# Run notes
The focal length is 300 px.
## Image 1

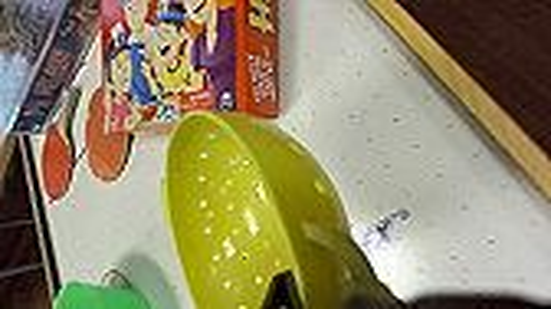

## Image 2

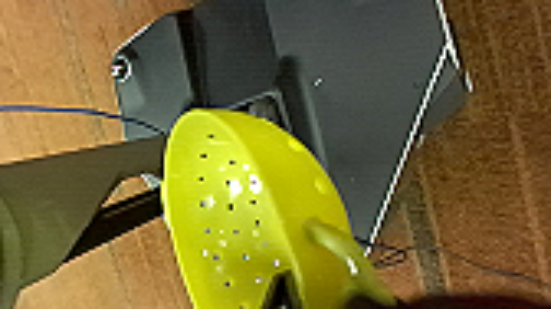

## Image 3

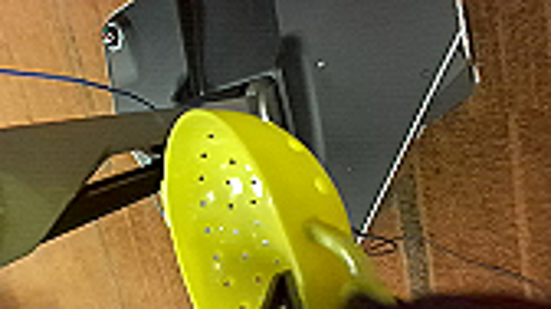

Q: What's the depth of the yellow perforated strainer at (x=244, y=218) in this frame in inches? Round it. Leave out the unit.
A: 8
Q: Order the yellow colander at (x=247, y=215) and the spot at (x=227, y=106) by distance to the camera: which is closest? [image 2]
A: yellow colander at (x=247, y=215)
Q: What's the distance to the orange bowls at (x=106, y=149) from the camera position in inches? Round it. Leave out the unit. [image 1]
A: 20
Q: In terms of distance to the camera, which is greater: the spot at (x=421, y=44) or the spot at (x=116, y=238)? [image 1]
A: spot at (x=116, y=238)
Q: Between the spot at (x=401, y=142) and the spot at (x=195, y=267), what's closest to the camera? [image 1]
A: spot at (x=195, y=267)
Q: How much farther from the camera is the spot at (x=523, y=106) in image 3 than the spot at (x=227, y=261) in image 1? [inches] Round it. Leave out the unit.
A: 15
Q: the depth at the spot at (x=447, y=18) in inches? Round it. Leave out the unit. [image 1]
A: 34
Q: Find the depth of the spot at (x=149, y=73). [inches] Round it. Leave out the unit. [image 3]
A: 23
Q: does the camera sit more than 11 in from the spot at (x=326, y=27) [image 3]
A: Yes
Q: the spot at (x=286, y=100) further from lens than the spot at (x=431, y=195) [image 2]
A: No
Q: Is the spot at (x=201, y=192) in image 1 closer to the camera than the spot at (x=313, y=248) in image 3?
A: No
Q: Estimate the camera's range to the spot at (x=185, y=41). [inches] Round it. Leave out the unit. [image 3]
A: 21
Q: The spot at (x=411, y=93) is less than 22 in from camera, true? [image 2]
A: Yes
